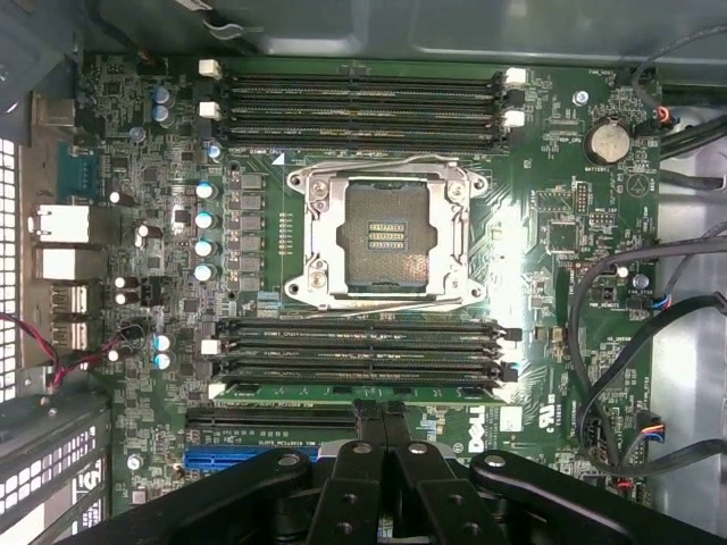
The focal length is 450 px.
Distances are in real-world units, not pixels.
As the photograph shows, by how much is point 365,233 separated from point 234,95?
0.096 m

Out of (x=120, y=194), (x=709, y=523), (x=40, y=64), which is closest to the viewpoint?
(x=40, y=64)

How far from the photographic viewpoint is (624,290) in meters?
0.233

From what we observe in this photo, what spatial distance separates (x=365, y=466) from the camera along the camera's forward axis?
0.316ft

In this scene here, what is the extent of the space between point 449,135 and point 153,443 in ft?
0.731

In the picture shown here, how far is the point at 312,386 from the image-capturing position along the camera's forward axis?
23.2 cm

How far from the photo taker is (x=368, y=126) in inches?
8.99

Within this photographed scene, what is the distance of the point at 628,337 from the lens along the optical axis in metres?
0.235

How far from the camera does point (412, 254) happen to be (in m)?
0.230

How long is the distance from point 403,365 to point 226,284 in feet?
0.331

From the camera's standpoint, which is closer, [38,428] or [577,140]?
[38,428]

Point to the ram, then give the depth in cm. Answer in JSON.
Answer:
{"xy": [283, 393], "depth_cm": 22.6}

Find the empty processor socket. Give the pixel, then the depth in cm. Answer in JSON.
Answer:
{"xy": [386, 233], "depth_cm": 23.0}

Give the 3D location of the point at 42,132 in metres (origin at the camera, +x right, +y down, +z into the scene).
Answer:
(-0.149, -0.068, 0.205)

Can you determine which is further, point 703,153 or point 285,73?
point 703,153

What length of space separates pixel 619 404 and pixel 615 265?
76 mm

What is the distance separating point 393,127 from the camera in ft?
0.749

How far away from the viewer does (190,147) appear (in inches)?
9.06

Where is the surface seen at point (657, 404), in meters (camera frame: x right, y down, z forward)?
(0.167, 0.072, 0.251)
